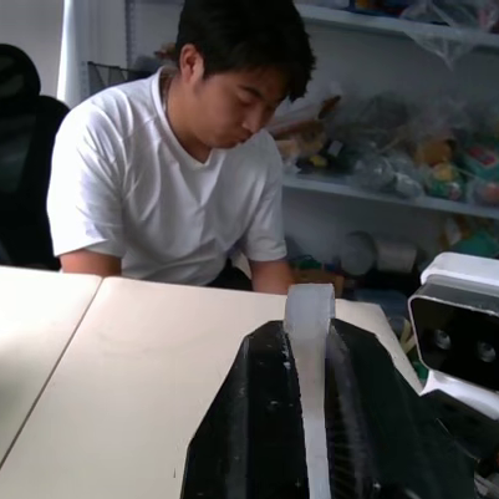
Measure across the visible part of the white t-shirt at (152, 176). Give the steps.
True size ≈ 43.9 cm
Edges: (53, 164), (280, 192)
Apparent size = √((280 - 53)² + (192 - 164)²) = 229 px
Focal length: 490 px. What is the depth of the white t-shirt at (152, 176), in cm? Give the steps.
Distance = focal length · true size / apparent size = 490 · 43.9 / 229 = 93.9 cm
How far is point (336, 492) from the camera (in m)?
0.070
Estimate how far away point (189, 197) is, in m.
0.905
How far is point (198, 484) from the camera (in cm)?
6.2
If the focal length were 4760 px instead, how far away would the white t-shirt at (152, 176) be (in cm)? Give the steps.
Distance = focal length · true size / apparent size = 4760 · 43.9 / 229 = 912.5 cm
